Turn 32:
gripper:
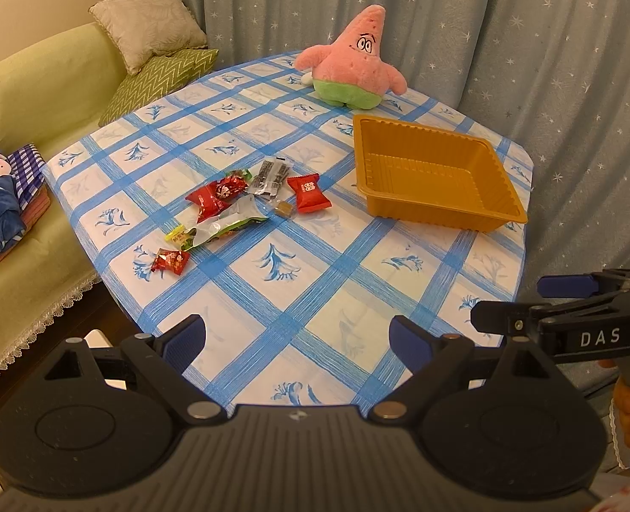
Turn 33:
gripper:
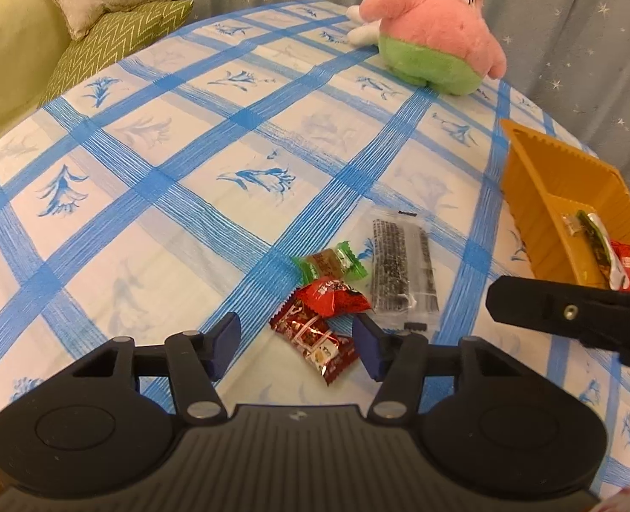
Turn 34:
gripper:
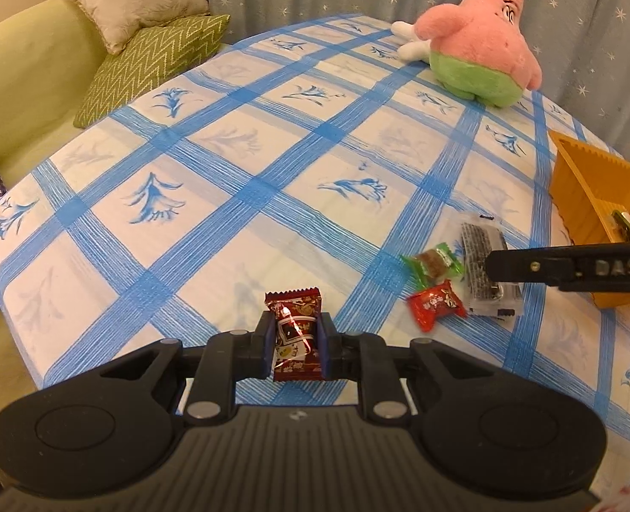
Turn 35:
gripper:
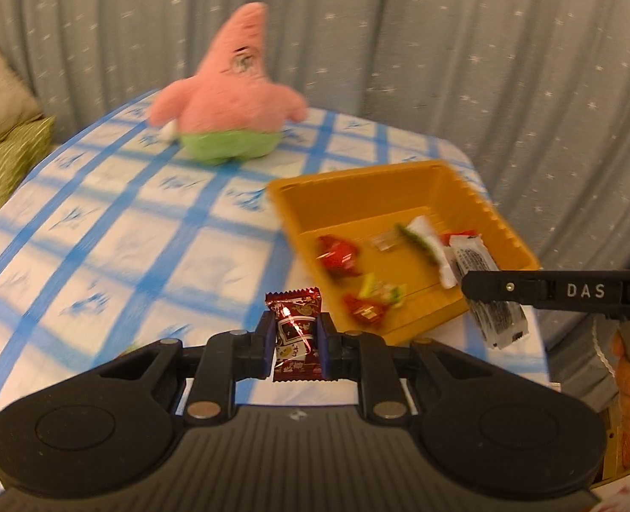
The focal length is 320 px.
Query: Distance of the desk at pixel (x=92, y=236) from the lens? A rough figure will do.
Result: about 325 mm
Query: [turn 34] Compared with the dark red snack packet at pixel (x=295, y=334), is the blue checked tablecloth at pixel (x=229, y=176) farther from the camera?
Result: yes
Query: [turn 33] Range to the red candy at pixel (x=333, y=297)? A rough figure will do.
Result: about 168 mm
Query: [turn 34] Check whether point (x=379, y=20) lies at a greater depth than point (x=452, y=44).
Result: yes
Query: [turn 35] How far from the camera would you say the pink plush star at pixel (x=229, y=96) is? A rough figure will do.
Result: about 371 mm
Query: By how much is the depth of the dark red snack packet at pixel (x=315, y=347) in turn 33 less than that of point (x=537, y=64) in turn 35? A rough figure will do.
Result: 380 mm
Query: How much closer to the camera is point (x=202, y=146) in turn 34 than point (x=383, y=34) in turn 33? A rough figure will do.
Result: 69 mm
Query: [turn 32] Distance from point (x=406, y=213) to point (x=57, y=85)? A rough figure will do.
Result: about 1376 mm
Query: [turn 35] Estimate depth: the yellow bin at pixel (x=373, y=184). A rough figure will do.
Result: about 388 mm
